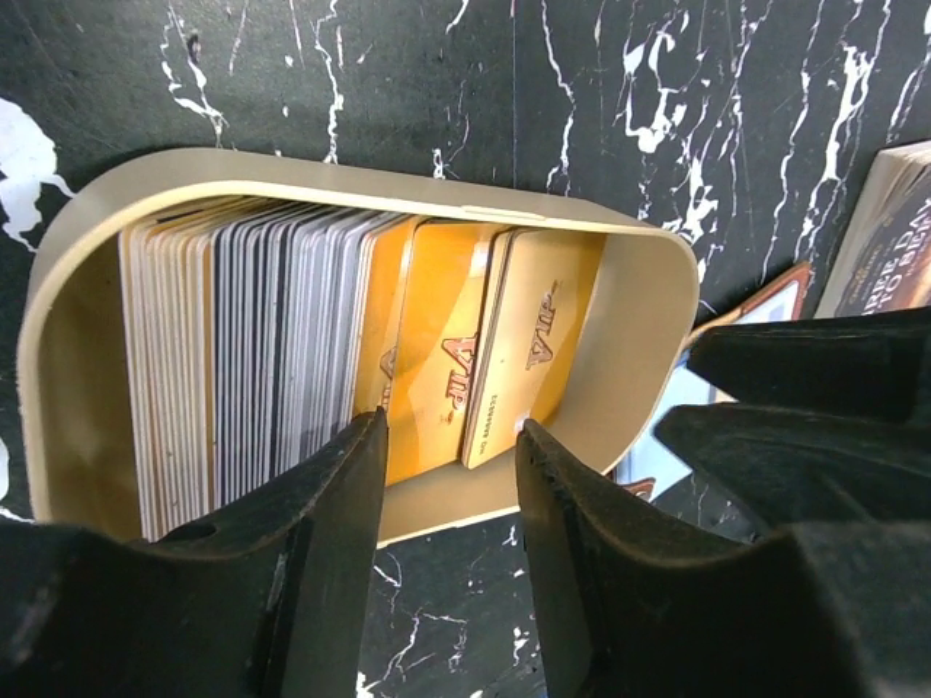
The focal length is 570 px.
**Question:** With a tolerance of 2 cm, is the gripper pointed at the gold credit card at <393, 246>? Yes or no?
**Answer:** No

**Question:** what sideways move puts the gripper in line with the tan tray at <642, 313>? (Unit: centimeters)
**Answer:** 6.8 cm right

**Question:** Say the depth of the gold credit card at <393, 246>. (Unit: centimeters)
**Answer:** ~13.0 cm

